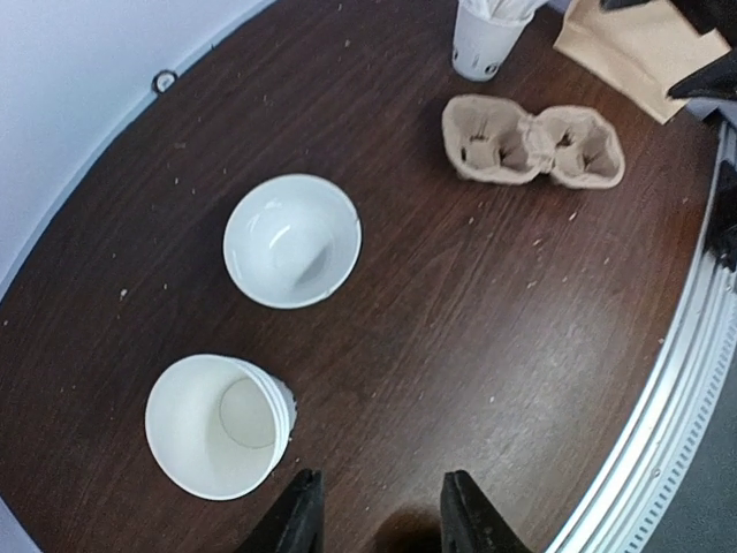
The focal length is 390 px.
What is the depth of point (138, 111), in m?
0.420
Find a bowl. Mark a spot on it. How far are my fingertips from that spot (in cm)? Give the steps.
Where the fingertips would meet: at (382, 489), depth ≈ 9.3 cm
Bowl: at (291, 239), depth ≈ 36.3 cm
Forward = object depth - fingertip depth = 36.3 - 9.3 = 27.0 cm
Right of the fingertips ≈ -8.4 cm
Down from the fingertips ≈ -10.0 cm
Distance = √(forward² + right² + down²) = √(27.0² + (-8.4)² + (-10.0)²) = 30.0 cm
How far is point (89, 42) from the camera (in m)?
0.301
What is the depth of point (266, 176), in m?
0.394
